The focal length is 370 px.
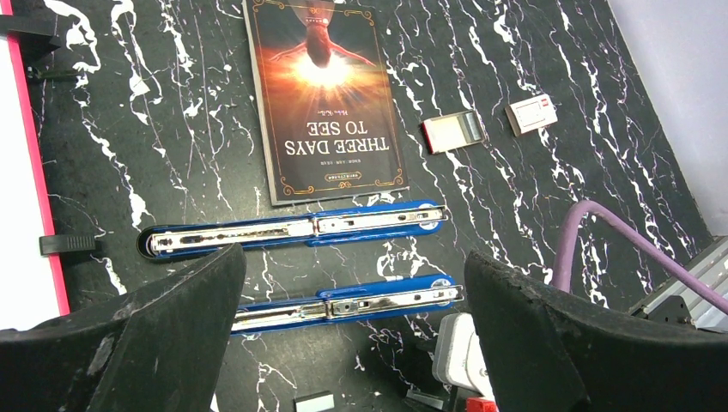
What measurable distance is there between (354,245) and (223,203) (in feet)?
0.430

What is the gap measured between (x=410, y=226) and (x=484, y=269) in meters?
0.263

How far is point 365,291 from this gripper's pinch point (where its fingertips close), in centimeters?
21.1

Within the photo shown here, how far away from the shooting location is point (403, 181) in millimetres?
392

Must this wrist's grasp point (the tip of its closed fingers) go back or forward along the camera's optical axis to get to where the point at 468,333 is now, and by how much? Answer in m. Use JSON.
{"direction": "forward", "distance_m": 0.072}

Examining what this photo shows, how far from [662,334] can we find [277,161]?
30.6cm

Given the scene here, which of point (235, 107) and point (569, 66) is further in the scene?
point (569, 66)

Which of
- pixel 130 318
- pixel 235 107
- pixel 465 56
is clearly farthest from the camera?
pixel 465 56

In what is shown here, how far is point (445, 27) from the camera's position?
457 millimetres

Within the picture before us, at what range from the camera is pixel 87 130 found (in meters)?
0.307

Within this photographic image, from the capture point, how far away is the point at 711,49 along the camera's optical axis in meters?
0.536

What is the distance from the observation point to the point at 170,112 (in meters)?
0.332

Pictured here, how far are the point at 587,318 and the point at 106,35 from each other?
1.327 ft

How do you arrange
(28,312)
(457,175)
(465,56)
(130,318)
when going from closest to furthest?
(130,318), (28,312), (457,175), (465,56)

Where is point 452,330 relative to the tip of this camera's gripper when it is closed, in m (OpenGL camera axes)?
(0.060, -0.054, -0.072)

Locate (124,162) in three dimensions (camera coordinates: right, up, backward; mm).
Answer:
(-198, 40, -313)

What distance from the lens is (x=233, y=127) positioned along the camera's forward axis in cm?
34.9

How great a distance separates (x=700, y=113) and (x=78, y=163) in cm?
82.0

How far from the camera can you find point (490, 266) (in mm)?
121

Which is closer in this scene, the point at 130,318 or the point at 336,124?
the point at 130,318

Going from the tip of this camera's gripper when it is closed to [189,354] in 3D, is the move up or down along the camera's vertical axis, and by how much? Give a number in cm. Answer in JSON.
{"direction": "down", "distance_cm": 2.3}

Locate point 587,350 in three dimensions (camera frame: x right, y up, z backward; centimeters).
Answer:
(4.4, -2.7, -6.9)

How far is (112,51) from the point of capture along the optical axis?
0.322m

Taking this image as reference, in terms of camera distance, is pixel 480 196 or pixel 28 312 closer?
pixel 28 312

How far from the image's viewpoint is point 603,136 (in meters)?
0.527

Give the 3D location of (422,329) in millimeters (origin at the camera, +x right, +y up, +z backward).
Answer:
(68, -124, -385)

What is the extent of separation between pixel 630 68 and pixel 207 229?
2.156 feet
